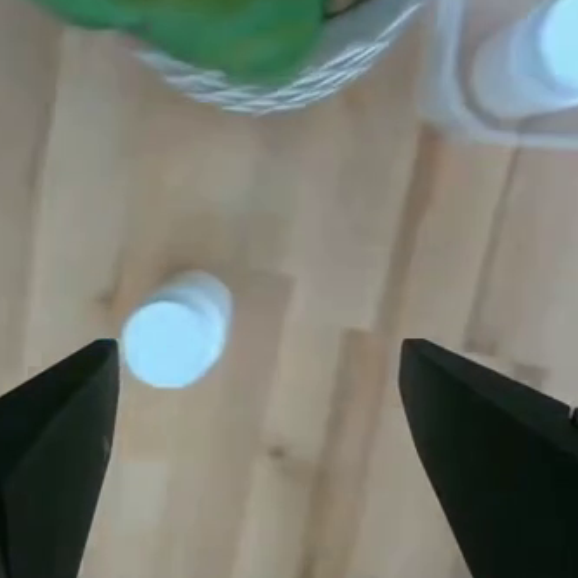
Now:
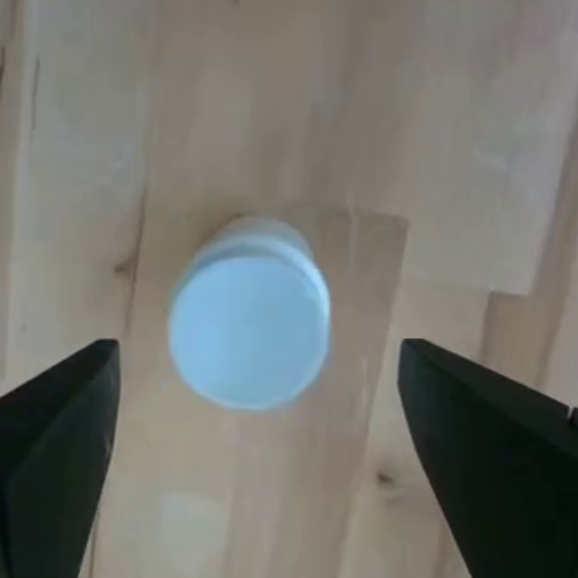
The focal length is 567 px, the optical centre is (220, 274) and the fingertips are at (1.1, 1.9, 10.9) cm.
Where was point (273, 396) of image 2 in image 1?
[200, 392]
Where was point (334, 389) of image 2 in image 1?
[242, 389]
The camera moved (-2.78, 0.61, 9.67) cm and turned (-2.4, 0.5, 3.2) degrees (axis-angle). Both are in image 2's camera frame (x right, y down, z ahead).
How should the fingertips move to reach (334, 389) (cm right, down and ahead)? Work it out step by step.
In image 1: (242, 389)
Lens distortion: small
Corrected for the turn = (242, 389) rotated by (2.4, -0.5, -3.2) degrees = (243, 363)
Disparity in x = 243 - 334 = -91 px
Pixels from centre = 243 - 220 = 23 px
Depth = (focal length · move right - pixels from centre · move ahead) / disparity = (567 · (-2.78) - 23 · 9.67) / (-91) = (-1576.26 - 222.41) / (-91) = -1798.67 / (-91) = 19.8 cm
Right of the camera = (x - centre x) · depth / focal length = (334 - 220) · 19.8 / 567 = 4.0 cm
Down from the camera = (y - centre y) · depth / focal length = (389 - 274) · 19.8 / 567 = 4.0 cm
Offset = (right, down, depth) - fingertips = (4.0, 4.0, 19.8) - (1.1, 1.9, 10.9) = (2.9, 2.1, 8.9) cm
Would closing now pinch that exact spot? no
